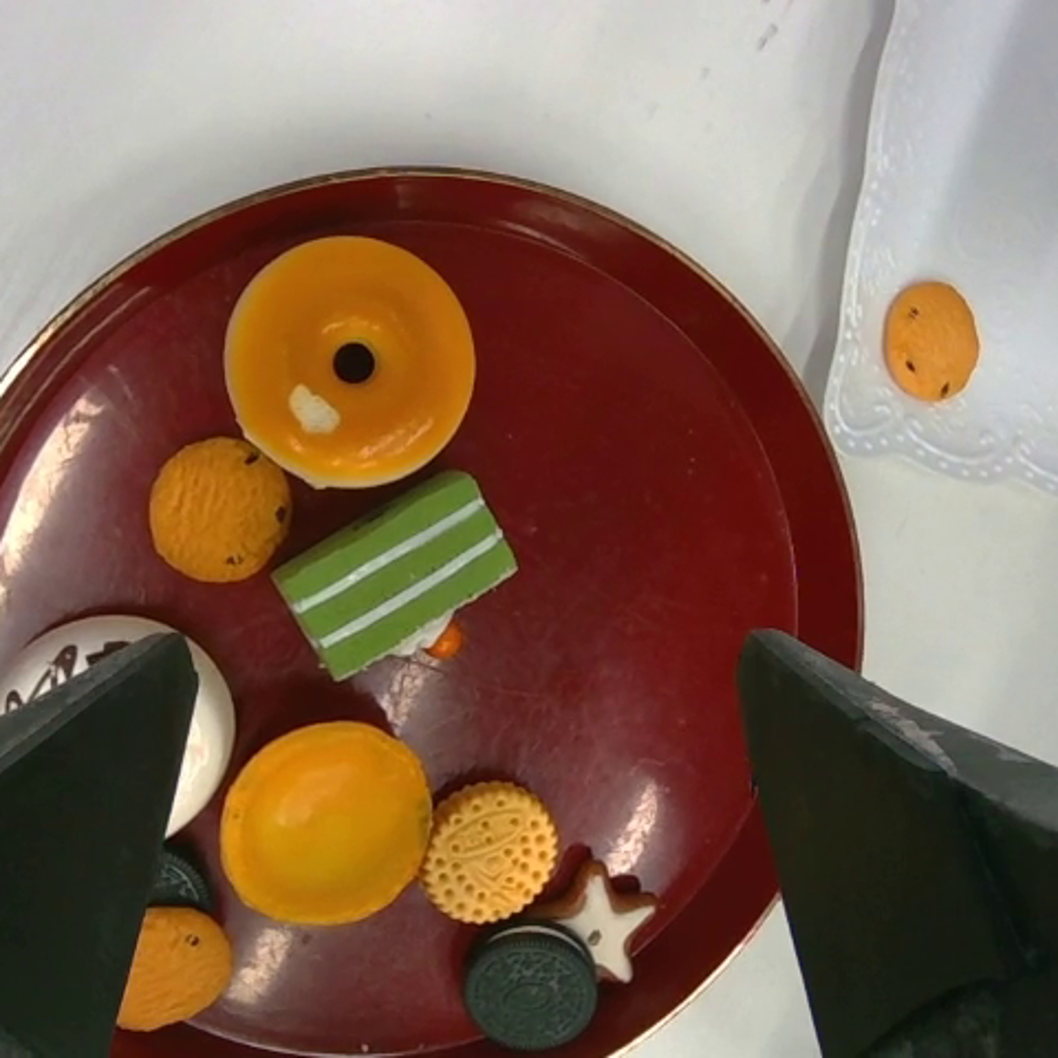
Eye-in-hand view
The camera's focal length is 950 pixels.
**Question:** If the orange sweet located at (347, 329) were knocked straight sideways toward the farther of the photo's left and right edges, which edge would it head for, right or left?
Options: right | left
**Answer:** right

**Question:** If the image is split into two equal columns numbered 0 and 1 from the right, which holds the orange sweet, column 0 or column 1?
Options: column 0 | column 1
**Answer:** column 1

